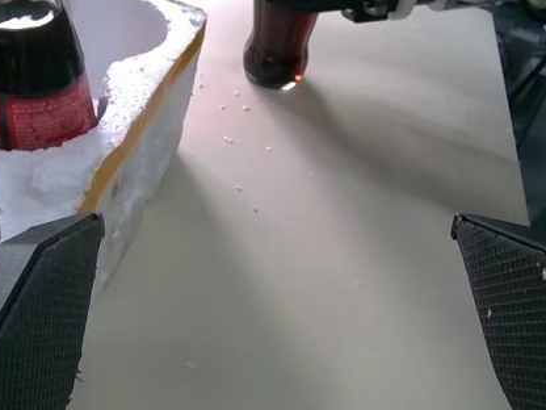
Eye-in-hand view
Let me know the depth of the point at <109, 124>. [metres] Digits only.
0.225

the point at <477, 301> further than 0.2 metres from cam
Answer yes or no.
No

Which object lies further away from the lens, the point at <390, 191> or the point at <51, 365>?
point at <390, 191>

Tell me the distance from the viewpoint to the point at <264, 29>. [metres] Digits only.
0.398

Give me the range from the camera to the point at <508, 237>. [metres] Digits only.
0.089

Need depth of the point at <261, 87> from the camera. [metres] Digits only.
0.431

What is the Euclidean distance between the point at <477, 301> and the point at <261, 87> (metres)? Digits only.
0.354

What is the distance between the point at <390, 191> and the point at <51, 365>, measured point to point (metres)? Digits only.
0.324

